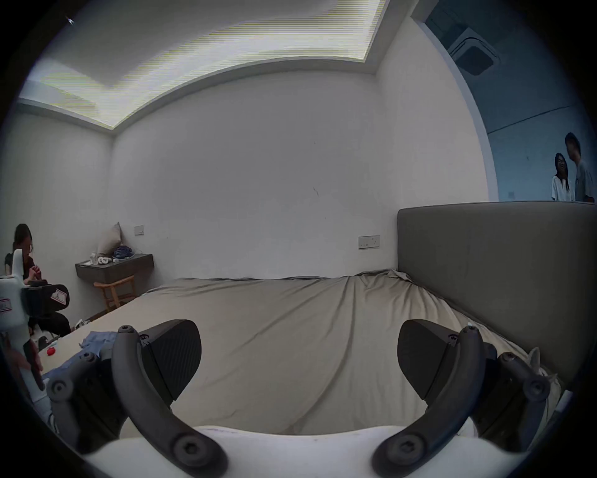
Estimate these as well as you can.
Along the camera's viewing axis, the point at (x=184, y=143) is 125 centimeters out.
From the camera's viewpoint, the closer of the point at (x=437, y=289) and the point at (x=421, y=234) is the point at (x=437, y=289).
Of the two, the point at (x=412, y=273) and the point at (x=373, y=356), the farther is the point at (x=412, y=273).
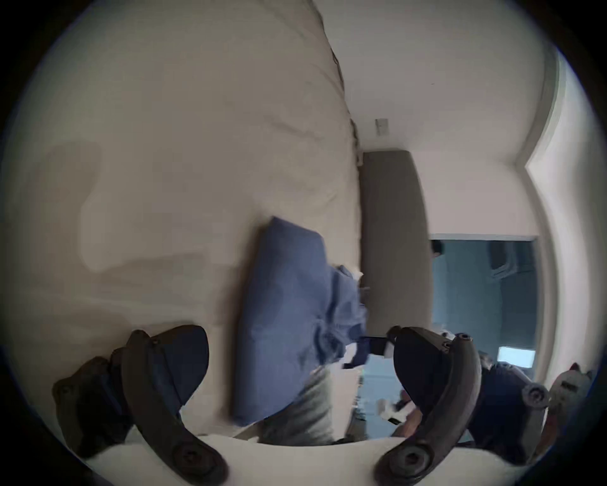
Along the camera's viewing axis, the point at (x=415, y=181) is 117 centimeters out.
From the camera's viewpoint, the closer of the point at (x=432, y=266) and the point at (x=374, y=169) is the point at (x=432, y=266).
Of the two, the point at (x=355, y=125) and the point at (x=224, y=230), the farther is the point at (x=355, y=125).
